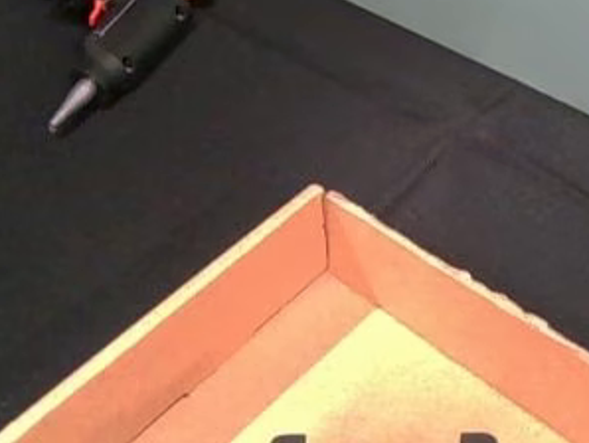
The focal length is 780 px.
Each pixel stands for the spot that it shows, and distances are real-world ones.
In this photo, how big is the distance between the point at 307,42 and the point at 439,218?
123 mm

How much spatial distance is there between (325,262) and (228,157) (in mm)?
73

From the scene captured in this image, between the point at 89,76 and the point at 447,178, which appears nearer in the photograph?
the point at 447,178

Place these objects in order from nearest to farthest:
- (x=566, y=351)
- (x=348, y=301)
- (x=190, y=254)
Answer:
(x=566, y=351) < (x=348, y=301) < (x=190, y=254)

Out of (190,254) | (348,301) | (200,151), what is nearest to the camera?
(348,301)

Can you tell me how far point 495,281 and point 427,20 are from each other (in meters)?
0.53

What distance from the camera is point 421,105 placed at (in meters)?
0.33

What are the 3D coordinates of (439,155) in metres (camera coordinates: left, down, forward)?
(-0.059, -0.027, 0.312)

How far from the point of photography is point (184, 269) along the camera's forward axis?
0.28m

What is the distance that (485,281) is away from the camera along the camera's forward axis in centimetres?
27.1

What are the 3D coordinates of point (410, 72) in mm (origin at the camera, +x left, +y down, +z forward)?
(-52, -67, 347)

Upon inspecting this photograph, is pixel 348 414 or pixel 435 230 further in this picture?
pixel 435 230

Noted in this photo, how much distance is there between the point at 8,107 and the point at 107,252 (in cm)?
10.2

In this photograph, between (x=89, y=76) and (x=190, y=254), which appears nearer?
(x=190, y=254)

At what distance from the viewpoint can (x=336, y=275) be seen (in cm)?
27.2

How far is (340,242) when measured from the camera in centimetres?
25.7

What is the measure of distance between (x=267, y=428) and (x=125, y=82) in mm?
175

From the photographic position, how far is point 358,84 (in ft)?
1.13

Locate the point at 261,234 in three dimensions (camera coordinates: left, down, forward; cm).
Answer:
(1.0, 0.4, 23.8)

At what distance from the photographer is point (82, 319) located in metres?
0.27

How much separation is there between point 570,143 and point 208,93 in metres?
0.16

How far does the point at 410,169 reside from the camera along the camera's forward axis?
0.31 metres

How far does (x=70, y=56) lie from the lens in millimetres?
370
